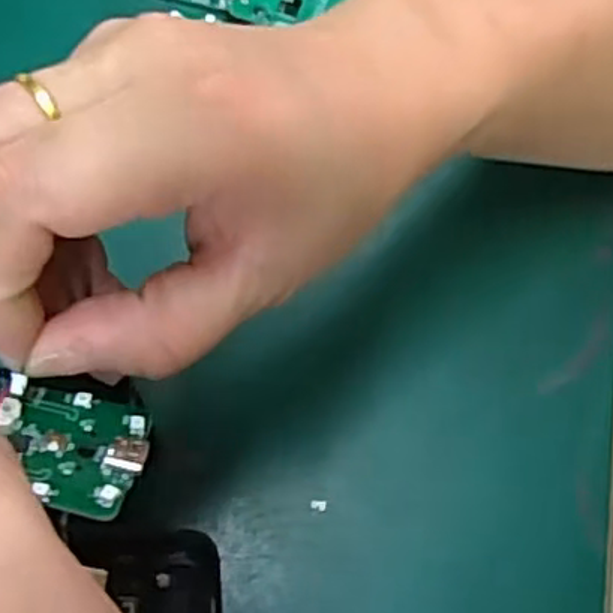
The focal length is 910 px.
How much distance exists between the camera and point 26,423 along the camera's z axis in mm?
192

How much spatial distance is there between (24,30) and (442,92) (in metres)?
0.224

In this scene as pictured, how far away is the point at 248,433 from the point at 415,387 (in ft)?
0.195

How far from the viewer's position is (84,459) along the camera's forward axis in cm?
18.8

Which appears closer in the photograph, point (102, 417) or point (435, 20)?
point (102, 417)

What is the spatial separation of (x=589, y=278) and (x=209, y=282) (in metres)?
0.171

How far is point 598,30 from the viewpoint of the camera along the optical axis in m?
0.255

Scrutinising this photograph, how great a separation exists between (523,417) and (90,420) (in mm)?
167

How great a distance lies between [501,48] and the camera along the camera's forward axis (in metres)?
0.230

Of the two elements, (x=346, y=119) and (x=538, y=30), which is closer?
(x=346, y=119)

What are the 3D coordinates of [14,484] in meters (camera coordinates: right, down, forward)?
(-0.051, 0.031, 0.155)

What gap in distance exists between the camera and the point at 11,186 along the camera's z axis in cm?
15.6

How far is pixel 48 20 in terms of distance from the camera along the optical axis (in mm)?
376

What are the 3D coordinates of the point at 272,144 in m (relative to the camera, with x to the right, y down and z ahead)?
(-0.007, -0.030, 0.174)

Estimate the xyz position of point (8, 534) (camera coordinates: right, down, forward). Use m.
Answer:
(-0.049, 0.038, 0.146)

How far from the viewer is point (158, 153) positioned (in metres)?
0.162

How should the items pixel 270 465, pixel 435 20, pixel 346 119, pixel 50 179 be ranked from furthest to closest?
pixel 270 465 > pixel 435 20 > pixel 346 119 > pixel 50 179

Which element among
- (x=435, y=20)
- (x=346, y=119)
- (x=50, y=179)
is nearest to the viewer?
(x=50, y=179)

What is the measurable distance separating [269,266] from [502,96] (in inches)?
3.07

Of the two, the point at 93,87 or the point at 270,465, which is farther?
the point at 270,465

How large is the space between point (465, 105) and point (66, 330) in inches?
4.25

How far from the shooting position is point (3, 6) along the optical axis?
0.371 meters

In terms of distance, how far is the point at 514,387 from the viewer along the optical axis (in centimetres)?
31.1
